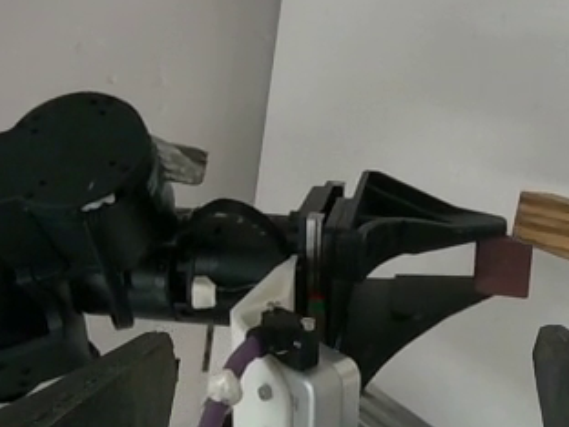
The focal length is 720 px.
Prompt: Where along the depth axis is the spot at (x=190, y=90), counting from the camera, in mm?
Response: 913 millimeters

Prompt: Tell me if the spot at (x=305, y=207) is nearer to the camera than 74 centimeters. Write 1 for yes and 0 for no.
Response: 1

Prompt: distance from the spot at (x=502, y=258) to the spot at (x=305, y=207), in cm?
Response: 10.7 centimeters

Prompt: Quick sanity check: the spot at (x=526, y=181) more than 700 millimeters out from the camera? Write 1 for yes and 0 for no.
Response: 0

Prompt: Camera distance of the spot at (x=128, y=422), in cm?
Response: 12.4 centimeters

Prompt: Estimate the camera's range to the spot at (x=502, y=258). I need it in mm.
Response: 356 millimeters

